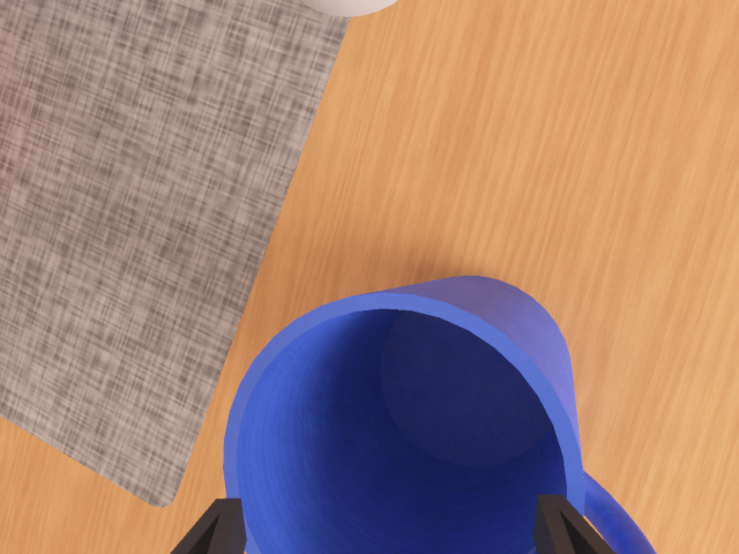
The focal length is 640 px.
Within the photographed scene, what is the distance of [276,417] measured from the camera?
0.483 feet

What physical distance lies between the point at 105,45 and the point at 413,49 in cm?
13.2

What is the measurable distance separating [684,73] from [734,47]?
0.052 ft

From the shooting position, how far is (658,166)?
0.209m

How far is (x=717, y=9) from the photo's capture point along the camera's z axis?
0.202 meters

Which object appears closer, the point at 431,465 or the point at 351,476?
the point at 351,476

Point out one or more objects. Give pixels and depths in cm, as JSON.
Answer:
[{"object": "mug", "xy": [412, 427], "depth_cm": 23.1}]

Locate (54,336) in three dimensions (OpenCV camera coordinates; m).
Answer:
(-0.137, 0.026, 0.279)

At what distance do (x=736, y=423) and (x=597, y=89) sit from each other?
11.7 centimetres

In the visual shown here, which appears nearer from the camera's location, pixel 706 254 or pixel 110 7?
pixel 706 254

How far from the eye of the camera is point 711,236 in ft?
0.672

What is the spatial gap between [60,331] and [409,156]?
16.9 centimetres

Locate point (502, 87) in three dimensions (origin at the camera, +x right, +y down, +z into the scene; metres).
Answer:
(0.046, -0.066, 0.222)

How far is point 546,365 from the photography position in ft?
0.408

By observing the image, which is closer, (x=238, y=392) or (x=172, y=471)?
(x=238, y=392)

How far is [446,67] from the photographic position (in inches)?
8.94

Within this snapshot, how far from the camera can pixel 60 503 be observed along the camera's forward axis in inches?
11.06

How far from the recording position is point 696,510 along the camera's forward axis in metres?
0.209
